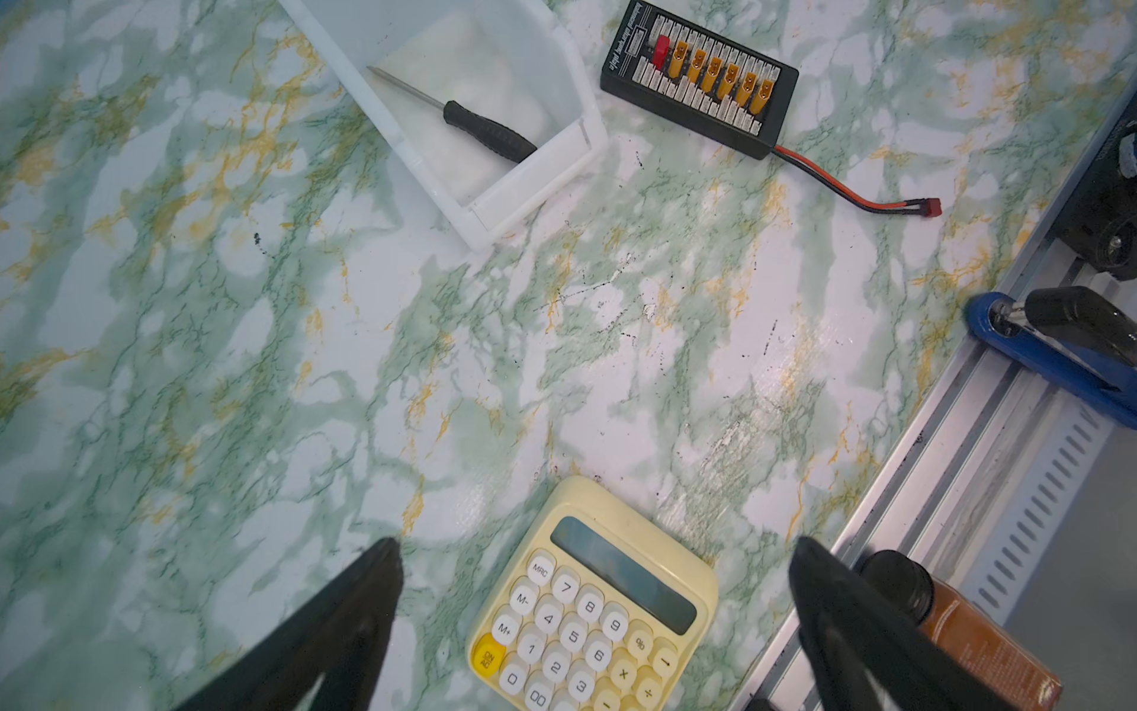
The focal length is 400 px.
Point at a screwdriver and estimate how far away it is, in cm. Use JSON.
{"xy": [495, 137], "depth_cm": 28.8}
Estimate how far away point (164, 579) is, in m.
0.258
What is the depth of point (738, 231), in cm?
31.2
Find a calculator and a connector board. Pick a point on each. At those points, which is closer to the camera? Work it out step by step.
Calculator: pixel (594, 620), depth ≈ 24.7 cm
Connector board: pixel (689, 75), depth ≈ 30.7 cm
Comparison: 24.7 < 30.7
Closer: calculator
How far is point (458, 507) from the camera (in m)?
0.275
